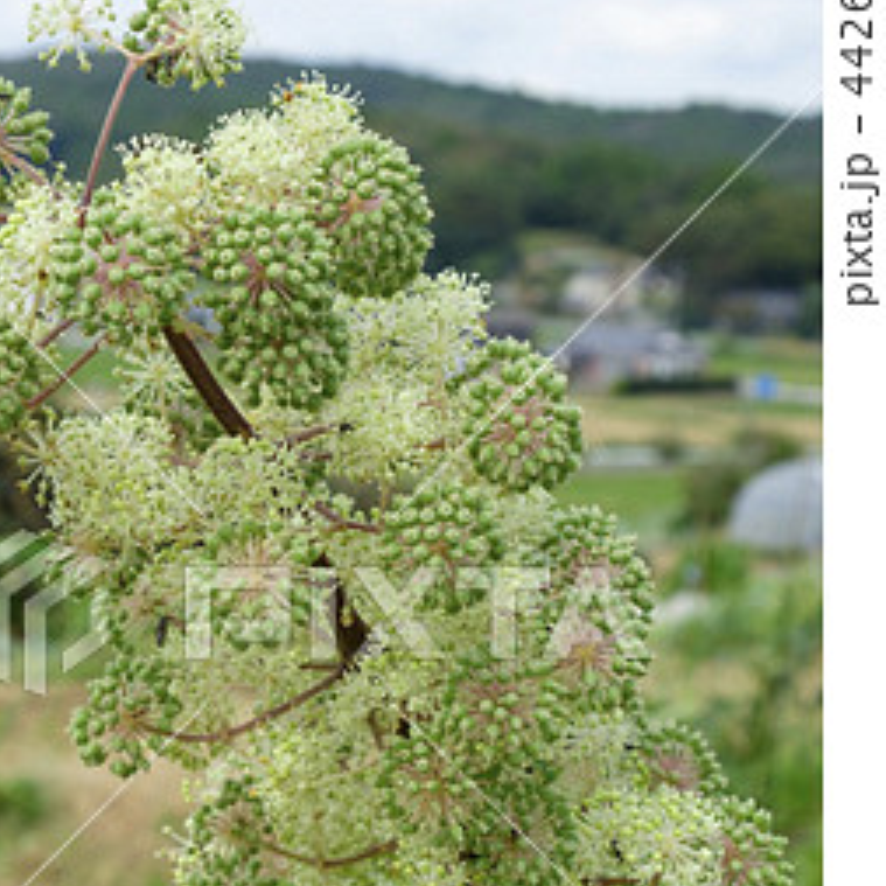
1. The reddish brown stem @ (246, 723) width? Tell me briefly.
I'd estimate 0.3cm.
